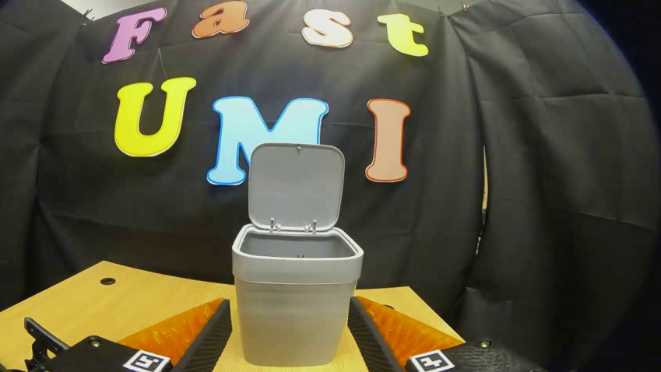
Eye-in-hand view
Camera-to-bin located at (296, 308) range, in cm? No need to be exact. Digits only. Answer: 32
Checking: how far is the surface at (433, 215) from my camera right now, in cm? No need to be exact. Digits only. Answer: 81
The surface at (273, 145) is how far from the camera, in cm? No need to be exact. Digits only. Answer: 46
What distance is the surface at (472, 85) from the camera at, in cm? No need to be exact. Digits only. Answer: 74
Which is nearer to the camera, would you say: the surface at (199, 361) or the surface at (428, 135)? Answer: surface at (199, 361)
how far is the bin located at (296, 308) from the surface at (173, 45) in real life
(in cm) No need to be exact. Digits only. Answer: 98
